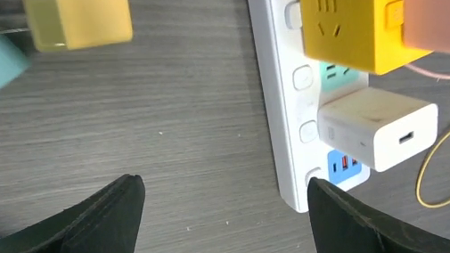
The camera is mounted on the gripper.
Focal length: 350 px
<question>What is the remaining forward travel for the fingers to reach the white power strip at x=298, y=84?</question>
<answer>0.099 metres</answer>
<question>How far apart are the jaw tips and the yellow cube adapter at x=68, y=18?</question>
<answer>0.102 metres</answer>
<question>is it lined up with the white power strip at x=298, y=84 within 0.04 metres or not
(Y/N)</question>
<answer>N</answer>
